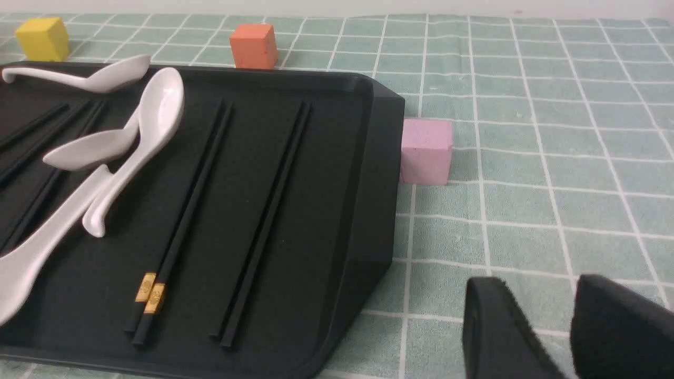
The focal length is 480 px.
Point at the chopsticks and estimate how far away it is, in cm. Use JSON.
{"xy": [184, 211], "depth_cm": 35.1}
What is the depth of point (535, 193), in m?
0.36
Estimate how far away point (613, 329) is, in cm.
10.2
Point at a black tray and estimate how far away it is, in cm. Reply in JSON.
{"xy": [368, 173], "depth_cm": 33.2}
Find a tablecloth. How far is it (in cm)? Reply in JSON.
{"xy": [526, 173], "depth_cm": 37.6}
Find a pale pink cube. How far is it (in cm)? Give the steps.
Location: (425, 152)
Edges: (424, 185), (428, 118)
Span in pixels = √((428 - 424)² + (185 - 118)²) = 67 px
Real span ≈ 5.1 cm
Depth = focal length · real span / span in pixels = 480 · 5.1 / 67 = 36.5 cm
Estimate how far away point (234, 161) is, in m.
0.39
